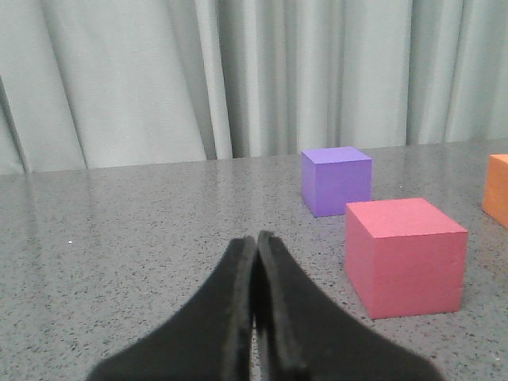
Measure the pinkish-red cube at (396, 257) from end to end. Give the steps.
Actual span ≈ 8.3 cm
Opposite edges: (345, 261), (465, 253)
Apparent span = √((465 - 345)² + (261 - 253)²) = 120 px
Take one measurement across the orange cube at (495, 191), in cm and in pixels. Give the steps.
Actual span ≈ 6.3 cm
Opposite edges: (495, 155), (495, 219)
Apparent span = 219 - 155 = 64 px
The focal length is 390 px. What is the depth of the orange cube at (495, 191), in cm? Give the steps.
Distance = focal length × actual span / apparent span = 390 × 6.3 / 64 = 38.4 cm
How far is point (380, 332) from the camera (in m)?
0.243
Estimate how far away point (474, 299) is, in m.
0.269
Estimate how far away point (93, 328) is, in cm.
26.1
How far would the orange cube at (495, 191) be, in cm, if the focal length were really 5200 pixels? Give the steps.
Distance = focal length × actual span / apparent span = 5200 × 6.3 / 64 = 511.9 cm
